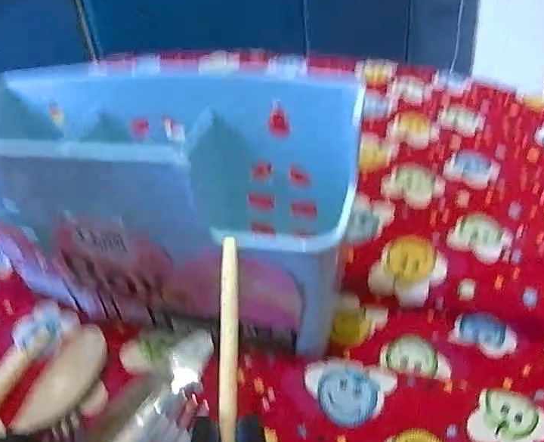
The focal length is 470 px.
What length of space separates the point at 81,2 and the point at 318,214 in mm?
654

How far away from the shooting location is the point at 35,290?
245 mm

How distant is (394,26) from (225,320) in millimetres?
1217

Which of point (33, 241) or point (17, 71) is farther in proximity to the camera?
point (17, 71)

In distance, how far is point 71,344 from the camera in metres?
0.20

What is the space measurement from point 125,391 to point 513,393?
177 mm

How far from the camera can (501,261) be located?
236 millimetres

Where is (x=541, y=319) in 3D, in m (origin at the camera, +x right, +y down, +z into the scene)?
(0.144, 0.045, 0.213)

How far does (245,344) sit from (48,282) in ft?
0.37

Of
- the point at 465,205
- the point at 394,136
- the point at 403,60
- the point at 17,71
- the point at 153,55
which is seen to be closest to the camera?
the point at 465,205

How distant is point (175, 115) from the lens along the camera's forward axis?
208 mm

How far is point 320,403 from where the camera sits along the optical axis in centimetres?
18.2

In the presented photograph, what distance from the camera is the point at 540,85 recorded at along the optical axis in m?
1.30

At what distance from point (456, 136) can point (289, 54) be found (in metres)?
0.73

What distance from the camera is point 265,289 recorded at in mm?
181

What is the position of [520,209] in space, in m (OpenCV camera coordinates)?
(0.161, -0.014, 0.270)

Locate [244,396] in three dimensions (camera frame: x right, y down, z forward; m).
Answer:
(-0.011, 0.075, 0.188)

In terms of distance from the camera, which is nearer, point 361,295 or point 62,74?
point 62,74

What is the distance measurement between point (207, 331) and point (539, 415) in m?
0.16

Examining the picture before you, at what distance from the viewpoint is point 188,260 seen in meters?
0.18

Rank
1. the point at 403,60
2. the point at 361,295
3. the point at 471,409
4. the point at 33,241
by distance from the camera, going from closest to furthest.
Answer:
the point at 471,409 < the point at 33,241 < the point at 361,295 < the point at 403,60

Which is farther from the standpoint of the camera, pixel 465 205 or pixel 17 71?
pixel 17 71

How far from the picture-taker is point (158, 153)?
0.15 meters
